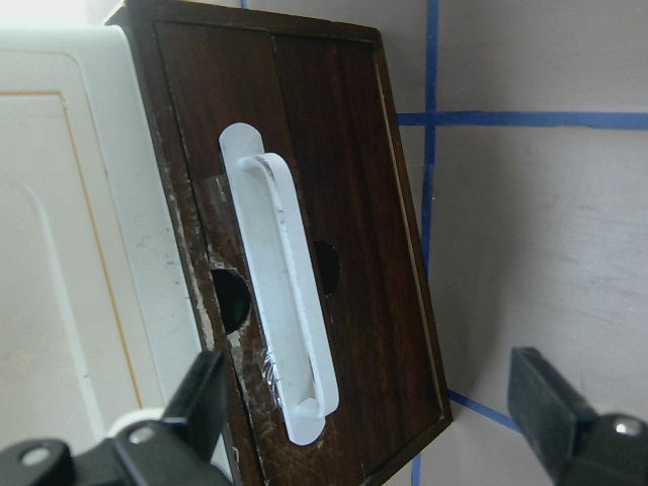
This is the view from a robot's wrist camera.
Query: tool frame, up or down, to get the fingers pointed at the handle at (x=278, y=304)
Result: down
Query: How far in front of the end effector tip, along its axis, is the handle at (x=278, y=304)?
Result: 12.3cm
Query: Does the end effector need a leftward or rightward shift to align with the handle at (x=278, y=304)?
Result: left
